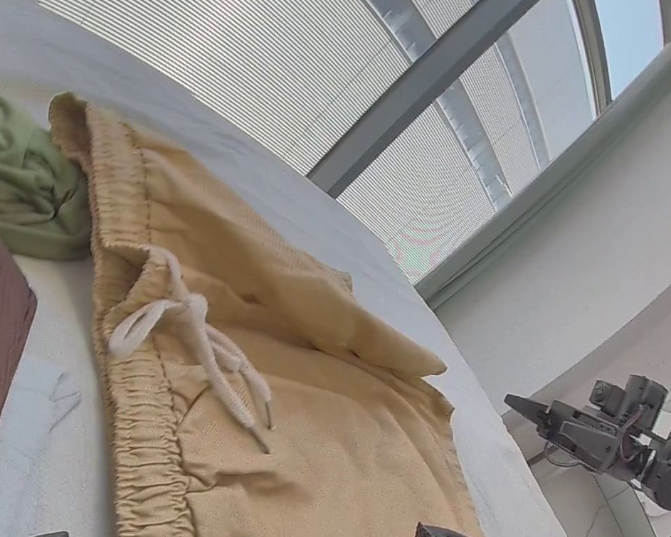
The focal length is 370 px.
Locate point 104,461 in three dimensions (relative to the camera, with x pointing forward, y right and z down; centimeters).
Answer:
(11.2, -8.9, 7.4)

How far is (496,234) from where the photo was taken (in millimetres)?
2105

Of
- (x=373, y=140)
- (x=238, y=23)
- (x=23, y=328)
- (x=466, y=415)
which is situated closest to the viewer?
(x=23, y=328)

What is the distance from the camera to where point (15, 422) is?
86mm

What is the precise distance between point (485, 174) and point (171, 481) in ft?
6.935

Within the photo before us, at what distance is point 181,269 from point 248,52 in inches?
47.49

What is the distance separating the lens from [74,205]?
0.172 metres

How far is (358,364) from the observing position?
0.360 meters

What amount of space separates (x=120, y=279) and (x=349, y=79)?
1456mm

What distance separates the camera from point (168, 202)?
19.2 cm

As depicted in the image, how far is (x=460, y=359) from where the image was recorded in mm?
1195

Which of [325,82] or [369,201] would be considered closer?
[325,82]

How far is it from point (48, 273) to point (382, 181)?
1.621 m

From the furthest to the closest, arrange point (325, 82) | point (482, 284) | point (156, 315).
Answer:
point (482, 284) → point (325, 82) → point (156, 315)

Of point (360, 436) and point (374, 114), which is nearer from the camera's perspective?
point (360, 436)

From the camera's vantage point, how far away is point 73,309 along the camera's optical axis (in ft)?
0.510

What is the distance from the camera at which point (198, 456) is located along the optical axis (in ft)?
0.452

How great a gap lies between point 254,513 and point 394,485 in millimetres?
165

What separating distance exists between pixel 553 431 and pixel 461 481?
0.129 metres

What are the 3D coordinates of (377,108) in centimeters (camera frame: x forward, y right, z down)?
(153.7, 18.9, -65.5)

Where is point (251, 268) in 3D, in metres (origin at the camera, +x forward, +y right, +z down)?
(0.221, -0.050, -0.001)

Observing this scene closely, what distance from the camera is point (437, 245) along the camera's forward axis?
2183mm

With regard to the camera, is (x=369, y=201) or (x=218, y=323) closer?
(x=218, y=323)
